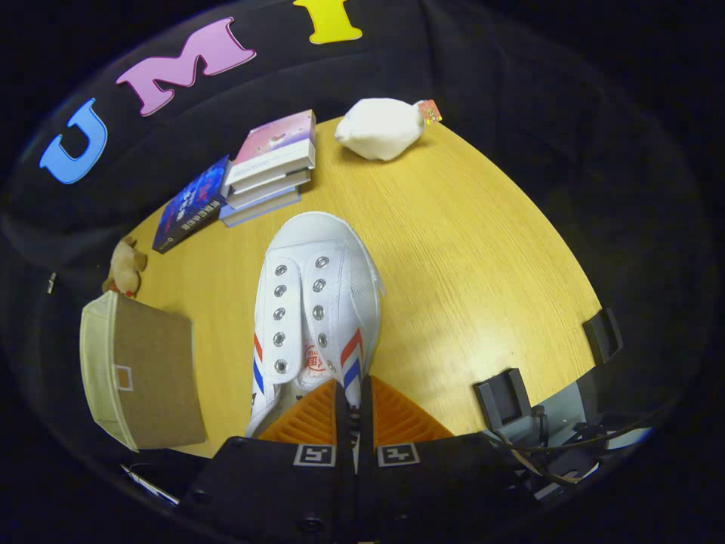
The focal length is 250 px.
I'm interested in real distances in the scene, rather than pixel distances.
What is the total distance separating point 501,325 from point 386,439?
0.764 feet

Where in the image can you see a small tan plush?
(126, 270)

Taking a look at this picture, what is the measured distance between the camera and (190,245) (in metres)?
0.471

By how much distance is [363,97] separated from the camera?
2.003 ft

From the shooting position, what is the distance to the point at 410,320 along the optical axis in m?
0.282

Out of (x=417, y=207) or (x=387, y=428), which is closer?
(x=387, y=428)

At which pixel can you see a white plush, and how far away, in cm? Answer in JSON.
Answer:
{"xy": [381, 128], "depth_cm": 35.3}

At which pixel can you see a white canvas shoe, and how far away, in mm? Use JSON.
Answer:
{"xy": [320, 302], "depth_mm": 144}

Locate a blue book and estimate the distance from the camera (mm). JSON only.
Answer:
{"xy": [192, 203], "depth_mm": 432}

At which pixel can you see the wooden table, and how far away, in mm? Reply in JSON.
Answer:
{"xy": [471, 264], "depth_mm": 298}

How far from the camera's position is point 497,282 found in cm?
27.6

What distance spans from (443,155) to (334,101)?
0.470m

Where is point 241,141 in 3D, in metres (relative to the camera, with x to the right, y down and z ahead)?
(-0.376, -0.477, 0.610)

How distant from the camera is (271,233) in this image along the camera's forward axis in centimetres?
41.7

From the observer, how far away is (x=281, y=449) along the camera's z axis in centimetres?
5.8

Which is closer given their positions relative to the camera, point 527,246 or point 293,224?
point 293,224

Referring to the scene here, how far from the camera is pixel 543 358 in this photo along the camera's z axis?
0.213m

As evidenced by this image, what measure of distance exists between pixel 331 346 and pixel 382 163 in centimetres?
43.3

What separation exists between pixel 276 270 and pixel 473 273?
0.236 m

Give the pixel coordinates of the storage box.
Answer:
[143,375]

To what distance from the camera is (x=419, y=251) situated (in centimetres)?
32.6

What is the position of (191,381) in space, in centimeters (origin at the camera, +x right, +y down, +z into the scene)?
(-28.2, 20.3, 29.8)
